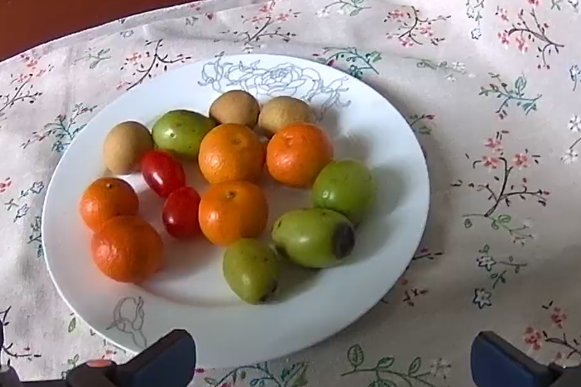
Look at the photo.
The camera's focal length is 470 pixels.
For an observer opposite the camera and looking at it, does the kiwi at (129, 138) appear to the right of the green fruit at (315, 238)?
yes
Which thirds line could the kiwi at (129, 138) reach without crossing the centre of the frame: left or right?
left
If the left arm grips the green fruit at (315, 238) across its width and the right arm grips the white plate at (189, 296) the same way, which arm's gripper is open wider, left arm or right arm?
right arm
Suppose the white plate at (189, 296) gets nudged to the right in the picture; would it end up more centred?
yes
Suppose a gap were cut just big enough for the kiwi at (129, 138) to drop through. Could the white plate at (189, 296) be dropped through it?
no
